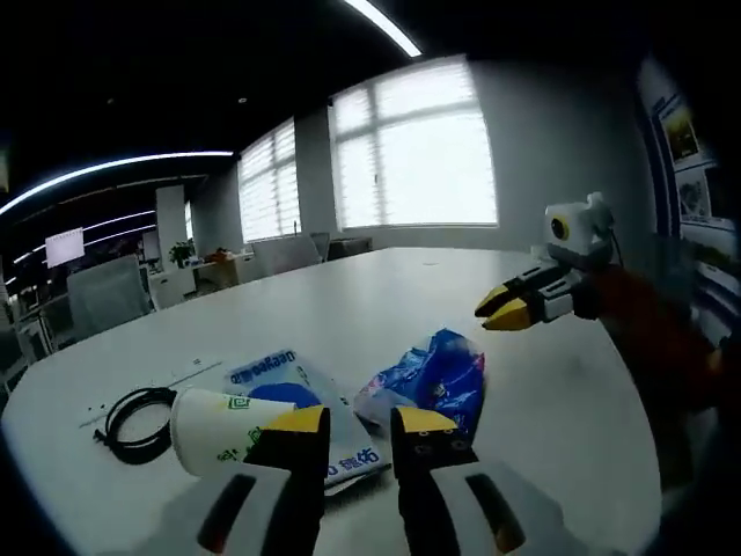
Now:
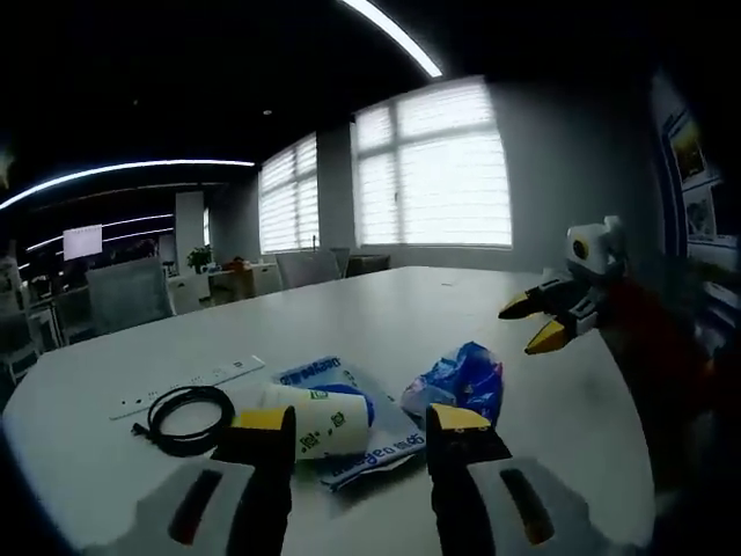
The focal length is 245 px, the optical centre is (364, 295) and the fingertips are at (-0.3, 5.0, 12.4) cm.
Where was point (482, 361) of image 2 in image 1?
[458, 353]
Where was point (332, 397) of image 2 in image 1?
[253, 406]
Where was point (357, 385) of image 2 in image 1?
[309, 383]
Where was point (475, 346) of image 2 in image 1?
[449, 334]
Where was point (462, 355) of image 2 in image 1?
[434, 345]
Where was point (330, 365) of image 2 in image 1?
[284, 360]
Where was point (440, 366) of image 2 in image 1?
[409, 359]
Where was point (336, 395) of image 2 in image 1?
[259, 403]
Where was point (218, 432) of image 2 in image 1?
[165, 436]
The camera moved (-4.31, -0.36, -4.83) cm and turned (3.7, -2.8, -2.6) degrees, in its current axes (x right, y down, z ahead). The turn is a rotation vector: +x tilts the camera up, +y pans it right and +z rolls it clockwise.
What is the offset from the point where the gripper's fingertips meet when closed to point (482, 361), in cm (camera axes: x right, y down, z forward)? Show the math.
Same point in image 1: (458, 353)
Lens distortion: too large to triangulate
Depth by eye: about 28.7 cm
Right of the camera: about 15.4 cm
Down from the camera: about 8.8 cm
From the fingertips = (right, down, depth) - fingertips = (15.4, 8.8, 28.7) - (-0.3, 5.0, 12.4) = (15.7, 3.8, 16.3) cm
Between the fingers? no
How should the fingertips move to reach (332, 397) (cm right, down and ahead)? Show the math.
Same point in image 1: (253, 406)
Lens distortion: too large to triangulate
Depth by eye: about 18.4 cm
Right of the camera: about -2.6 cm
Down from the camera: about 8.3 cm
From the fingertips = (right, down, depth) - fingertips = (-2.6, 8.3, 18.4) - (-0.3, 5.0, 12.4) = (-2.3, 3.3, 6.0) cm
Between the fingers? no
